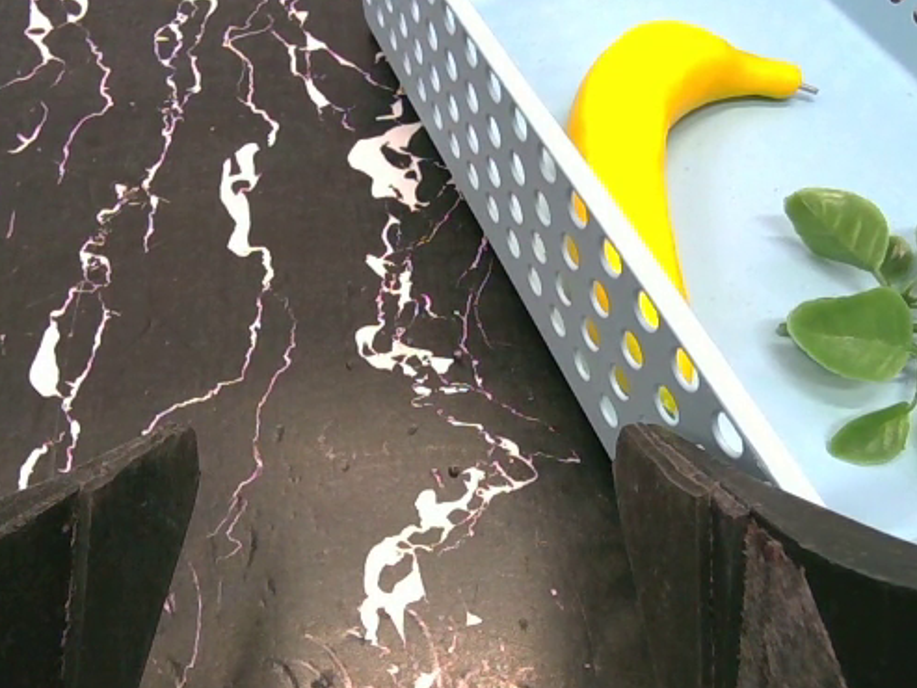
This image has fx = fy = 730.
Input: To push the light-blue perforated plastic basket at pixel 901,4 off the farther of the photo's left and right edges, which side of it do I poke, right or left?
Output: Right
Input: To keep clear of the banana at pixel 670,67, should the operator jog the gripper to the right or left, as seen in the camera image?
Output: Left
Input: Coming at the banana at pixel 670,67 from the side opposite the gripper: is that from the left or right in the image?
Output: Right
